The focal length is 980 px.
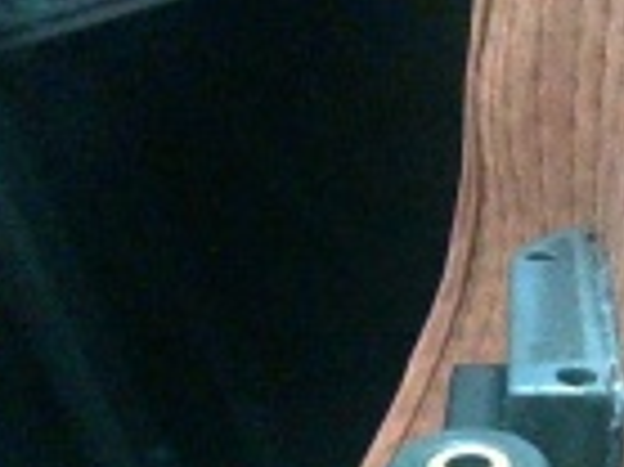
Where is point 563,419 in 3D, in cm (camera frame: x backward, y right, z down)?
(-8.8, 2.3, 1.7)

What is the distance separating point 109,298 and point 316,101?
18.07 inches

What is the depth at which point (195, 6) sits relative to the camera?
1337mm

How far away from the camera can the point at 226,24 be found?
1.329 meters

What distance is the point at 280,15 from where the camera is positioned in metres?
1.289

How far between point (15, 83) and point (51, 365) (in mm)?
382

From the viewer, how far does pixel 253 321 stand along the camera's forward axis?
1526mm

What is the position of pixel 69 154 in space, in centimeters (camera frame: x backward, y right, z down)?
(-150.1, -33.3, -10.9)

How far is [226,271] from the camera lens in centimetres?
150.9

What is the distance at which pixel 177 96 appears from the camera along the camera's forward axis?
1412 millimetres

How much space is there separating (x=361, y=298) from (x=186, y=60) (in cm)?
40.1

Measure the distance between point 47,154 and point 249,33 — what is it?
14.57 inches

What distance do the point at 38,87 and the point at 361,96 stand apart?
0.474 metres

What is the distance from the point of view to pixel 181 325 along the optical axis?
5.240 feet

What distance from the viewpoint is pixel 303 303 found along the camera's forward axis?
1.475 metres

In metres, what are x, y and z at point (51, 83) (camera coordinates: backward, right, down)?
(-1.476, -0.349, -0.207)

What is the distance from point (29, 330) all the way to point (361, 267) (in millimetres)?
452

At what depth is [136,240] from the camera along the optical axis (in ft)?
5.069
